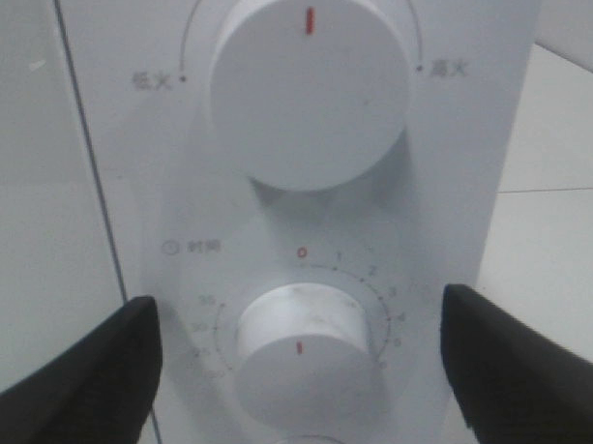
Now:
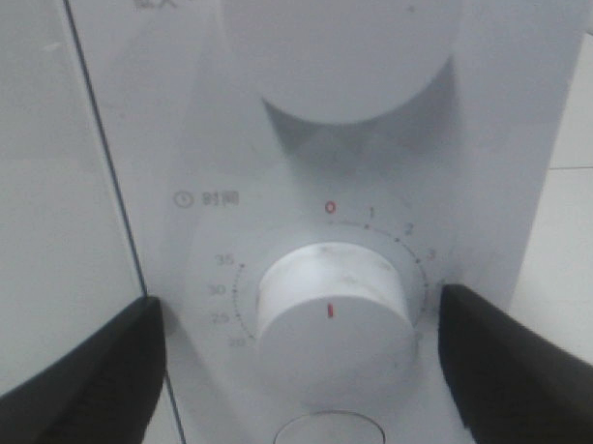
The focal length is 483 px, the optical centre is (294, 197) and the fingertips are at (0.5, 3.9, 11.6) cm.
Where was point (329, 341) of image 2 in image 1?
[299, 375]
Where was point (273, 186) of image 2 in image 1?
[251, 235]
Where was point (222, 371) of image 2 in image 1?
[204, 401]
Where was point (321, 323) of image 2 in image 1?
[291, 359]
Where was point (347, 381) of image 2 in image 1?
[317, 410]
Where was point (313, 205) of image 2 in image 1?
[287, 251]
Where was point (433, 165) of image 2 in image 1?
[392, 216]
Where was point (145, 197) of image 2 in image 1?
[136, 246]
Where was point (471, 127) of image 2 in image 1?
[424, 183]
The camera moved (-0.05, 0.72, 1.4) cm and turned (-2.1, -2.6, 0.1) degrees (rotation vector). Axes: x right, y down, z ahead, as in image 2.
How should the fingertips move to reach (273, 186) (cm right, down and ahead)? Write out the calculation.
Same point in image 1: (251, 235)
Lens distortion: small
Without the rotation = (251, 235) rotated by (2.1, 2.6, -0.1) degrees = (273, 217)
Disparity in y = 217 - 186 = 31 px
Pixels from centre = 217 - 197 = 20 px
Depth = (focal length · move down - pixels from centre · move ahead) / disparity = (483 · 0.72 - 20 · 1.4) / 31 = (347.76 - 28) / 31 = 319.76 / 31 = 10.3 cm
Right of the camera = (x - centre x) · depth / focal length = (273 - 294) · 10.3 / 483 = -0.4 cm
Down from the camera = (y - centre y) · depth / focal length = (186 - 197) · 10.3 / 483 = -0.2 cm
From the fingertips = (right, down, depth) - fingertips = (-0.4, -0.2, 10.3) - (0.5, 3.9, 11.6) = (-0.9, -4.1, -1.3) cm
Would the fingertips close on that exact spot? no
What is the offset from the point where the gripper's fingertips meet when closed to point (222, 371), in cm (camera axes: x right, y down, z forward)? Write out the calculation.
Same point in image 1: (204, 401)
Lens distortion: small
Without the rotation = (204, 401) rotated by (2.1, 2.6, -0.1) degrees = (228, 379)
Disparity in y = 379 - 371 = 8 px, too small to triangulate
Depth by eye ≈ 13.3 cm
Right of the camera = (x - centre x) · depth / focal length = (222 - 294) · 13.3 / 483 = -2.0 cm
Down from the camera = (y - centre y) · depth / focal length = (371 - 197) · 13.3 / 483 = 4.8 cm
From the fingertips = (right, down, depth) - fingertips = (-2.0, 4.8, 13.3) - (0.5, 3.9, 11.6) = (-2.5, 0.9, 1.7) cm
Would the fingertips close on that exact spot? maybe
